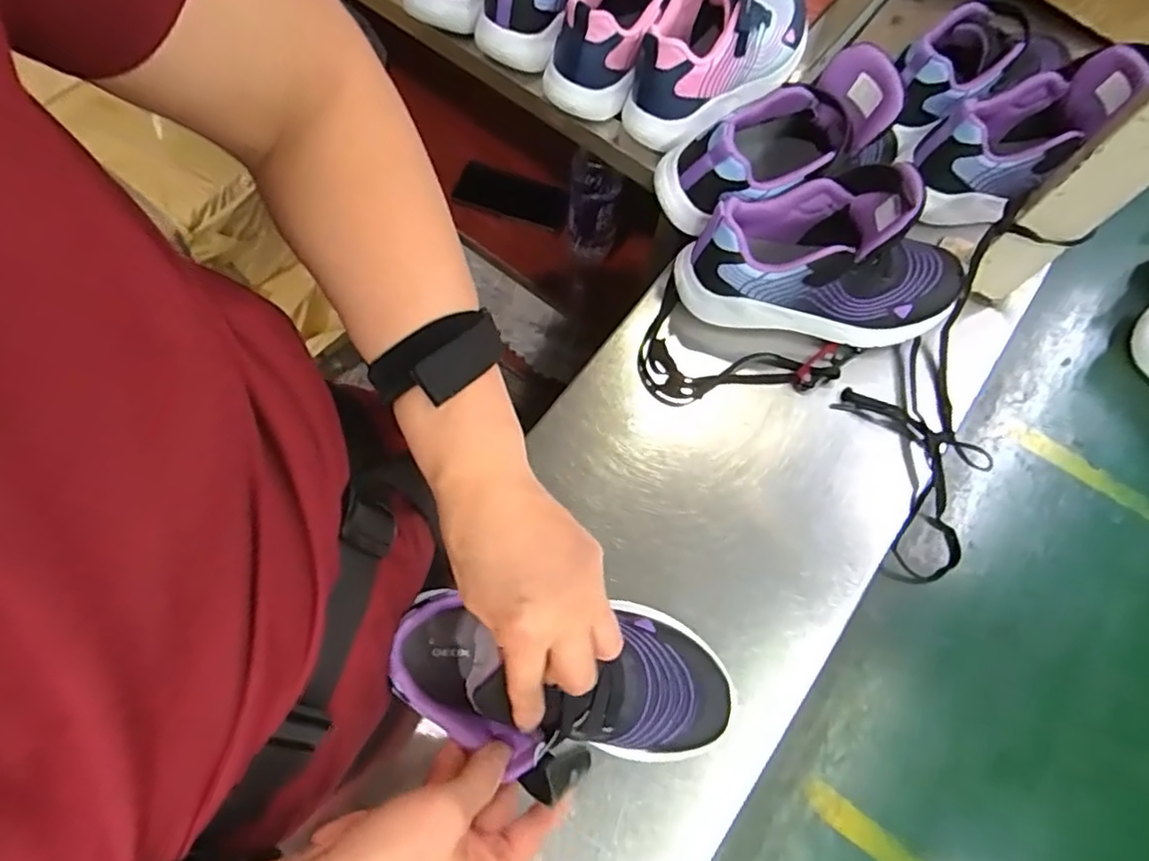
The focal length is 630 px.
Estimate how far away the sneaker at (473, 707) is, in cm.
37.1
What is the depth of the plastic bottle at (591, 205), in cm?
81.8
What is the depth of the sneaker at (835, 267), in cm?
47.8
